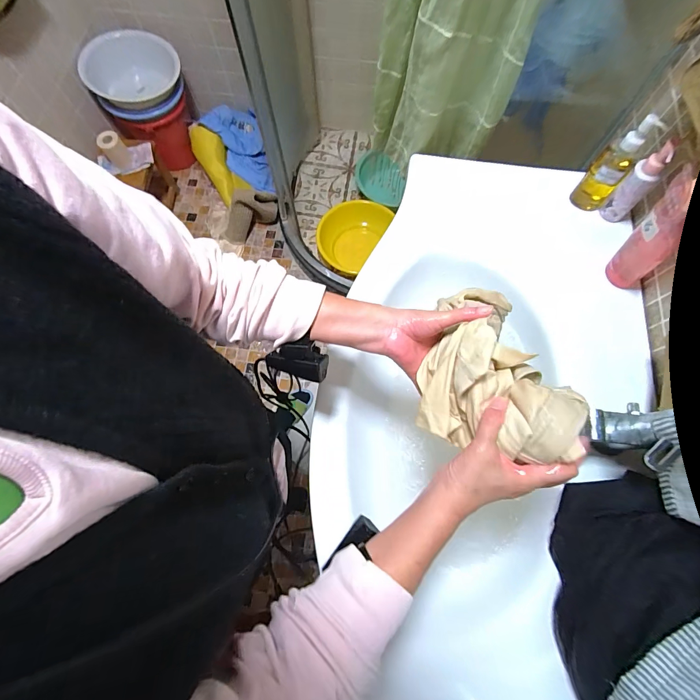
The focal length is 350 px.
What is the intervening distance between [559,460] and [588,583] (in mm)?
222

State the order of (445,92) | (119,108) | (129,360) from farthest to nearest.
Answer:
(119,108) → (445,92) → (129,360)

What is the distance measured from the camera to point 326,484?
50.6 centimetres

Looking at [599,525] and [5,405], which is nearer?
[5,405]

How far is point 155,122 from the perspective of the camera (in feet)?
5.515

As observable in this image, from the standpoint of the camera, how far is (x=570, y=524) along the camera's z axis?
48.0 cm

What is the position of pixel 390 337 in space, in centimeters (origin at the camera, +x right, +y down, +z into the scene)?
(4.7, -1.4, 41.2)

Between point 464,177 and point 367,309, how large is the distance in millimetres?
499

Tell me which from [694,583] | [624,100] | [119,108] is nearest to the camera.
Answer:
[694,583]

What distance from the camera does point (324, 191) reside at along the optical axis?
179.6 cm

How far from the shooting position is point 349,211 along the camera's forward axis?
1686 mm

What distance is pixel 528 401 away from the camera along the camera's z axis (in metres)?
0.339

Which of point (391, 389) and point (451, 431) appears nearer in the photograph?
point (451, 431)

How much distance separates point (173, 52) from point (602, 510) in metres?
2.271

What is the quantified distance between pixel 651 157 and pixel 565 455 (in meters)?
0.539

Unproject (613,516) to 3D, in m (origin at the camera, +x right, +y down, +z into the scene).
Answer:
(0.334, 0.211, 0.450)

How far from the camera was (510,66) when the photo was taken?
0.592 metres

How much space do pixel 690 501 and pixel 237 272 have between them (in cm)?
55.0

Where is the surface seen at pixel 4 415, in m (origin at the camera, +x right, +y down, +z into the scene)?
(-0.143, 0.027, 0.147)

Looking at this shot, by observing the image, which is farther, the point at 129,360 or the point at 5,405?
the point at 129,360

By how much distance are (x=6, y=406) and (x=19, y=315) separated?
4.6cm

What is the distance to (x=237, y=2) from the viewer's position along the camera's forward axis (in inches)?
34.19

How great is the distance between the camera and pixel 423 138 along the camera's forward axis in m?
0.714
